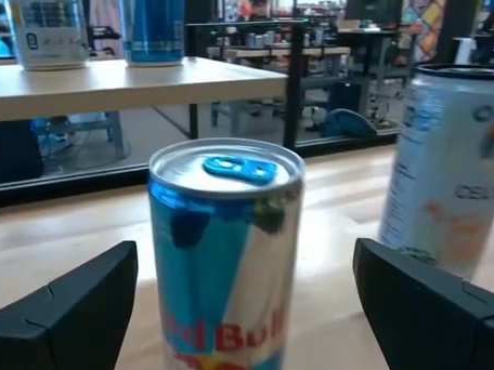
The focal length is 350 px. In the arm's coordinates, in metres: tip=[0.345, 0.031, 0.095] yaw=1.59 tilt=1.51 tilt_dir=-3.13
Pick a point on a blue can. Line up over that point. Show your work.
Blue can: pixel (224, 269)
Going straight down, the gripper lands at: (244, 258)
Error right in the picture ≈ -0.007 m
Error up in the picture ≈ -0.002 m
Picture right, in the arm's axes = (cos(yaw), sin(yaw)) = (cos(1.59), sin(1.59)) = (-0.019, 1.000)
Picture up, in the arm's axes = (-sin(yaw), cos(yaw)) = (-1.000, -0.019)
Move = error right × picture right + error up × picture up = -0.007 × (-0.019, 1.000) + (-0.002) × (-1.000, -0.019) = (0.002, -0.007) m
New position = tip + move = (0.345, 0.031) + (0.002, -0.007) = (0.347, 0.024) m
Distance to move = √(0.002² + (-0.007)²) = 0.007 m
Lined up before moving (within 0.02 m)? 0.007 < 0.02, so yes
